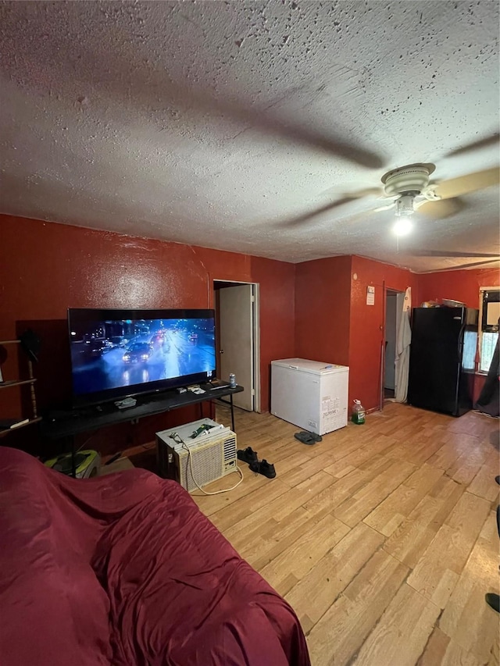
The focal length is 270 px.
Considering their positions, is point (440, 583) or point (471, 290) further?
point (471, 290)

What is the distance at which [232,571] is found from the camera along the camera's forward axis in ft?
3.70

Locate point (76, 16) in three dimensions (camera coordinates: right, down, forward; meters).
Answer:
(-0.43, -0.79, 0.68)

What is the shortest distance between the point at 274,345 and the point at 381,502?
2.38 metres

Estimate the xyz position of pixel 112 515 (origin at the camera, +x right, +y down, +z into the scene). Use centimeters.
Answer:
(-71, 95, 143)

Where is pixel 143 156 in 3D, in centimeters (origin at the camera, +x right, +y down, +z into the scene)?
(-51, -84, 130)

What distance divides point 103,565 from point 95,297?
6.68ft

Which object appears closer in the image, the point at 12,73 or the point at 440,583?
the point at 12,73

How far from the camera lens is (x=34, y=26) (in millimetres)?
707

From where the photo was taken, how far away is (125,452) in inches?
110

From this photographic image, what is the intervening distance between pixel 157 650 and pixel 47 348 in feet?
7.25

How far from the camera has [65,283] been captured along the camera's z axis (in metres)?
2.38

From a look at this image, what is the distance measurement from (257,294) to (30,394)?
2.71 m

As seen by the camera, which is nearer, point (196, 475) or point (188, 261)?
point (196, 475)

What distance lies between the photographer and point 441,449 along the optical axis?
3016 millimetres

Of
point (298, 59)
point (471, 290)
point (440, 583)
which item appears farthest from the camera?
point (471, 290)

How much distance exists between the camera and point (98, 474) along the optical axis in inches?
91.2

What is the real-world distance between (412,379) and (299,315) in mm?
2072

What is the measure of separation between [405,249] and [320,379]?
1.81 m

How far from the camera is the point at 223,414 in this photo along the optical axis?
412 cm

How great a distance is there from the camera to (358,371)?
12.4ft

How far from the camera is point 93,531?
4.48 feet

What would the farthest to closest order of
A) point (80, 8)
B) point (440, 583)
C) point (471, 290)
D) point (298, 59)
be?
point (471, 290), point (440, 583), point (298, 59), point (80, 8)
